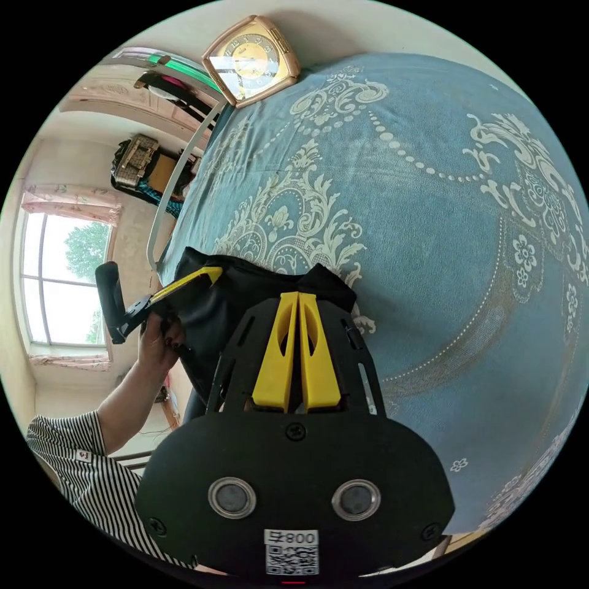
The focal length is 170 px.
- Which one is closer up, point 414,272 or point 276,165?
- Point 414,272.
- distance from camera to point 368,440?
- ~4.1 centimeters.
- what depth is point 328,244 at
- ~23.5 centimeters.
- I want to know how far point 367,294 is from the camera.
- ~20.1 centimeters.
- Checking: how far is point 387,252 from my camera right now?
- ~18.9 centimeters.
